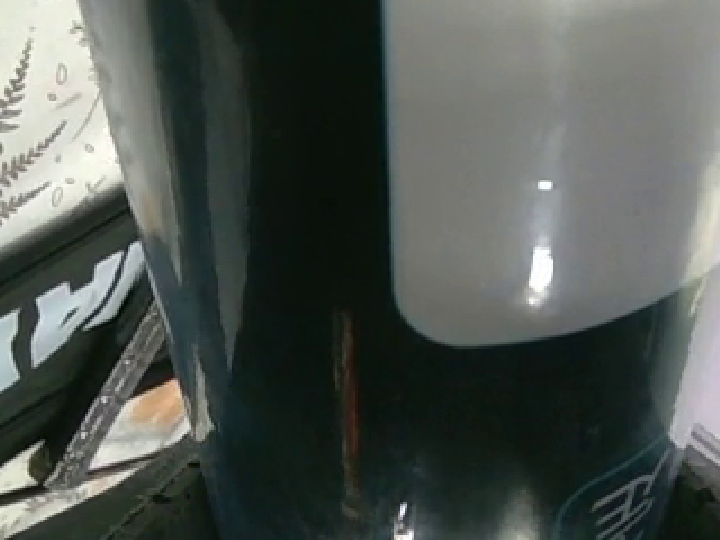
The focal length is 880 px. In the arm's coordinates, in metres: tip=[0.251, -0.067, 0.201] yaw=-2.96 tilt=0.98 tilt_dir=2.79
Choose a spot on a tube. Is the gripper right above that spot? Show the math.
Tube: at (446, 226)
Spot straight below the gripper: left of the image
Offset right in the image ≈ 0.004 m
Offset up in the image ≈ 0.086 m
Image right, in the arm's axes = (cos(yaw), sin(yaw)) = (cos(-2.96), sin(-2.96)) = (-0.984, -0.181)
Image up, in the arm's axes = (-sin(yaw), cos(yaw)) = (0.181, -0.984)
Move = offset right × image right + offset up × image up = 0.004 × (-0.984, -0.181) + 0.086 × (0.181, -0.984) = (0.012, -0.085) m
Target = tip + move = (0.251, -0.067) + (0.012, -0.085) = (0.263, -0.152) m
Distance to move = √(0.012² + (-0.085)²) = 0.086 m
Lined up (within 0.02 m)? 0.086 ≥ 0.02, so no
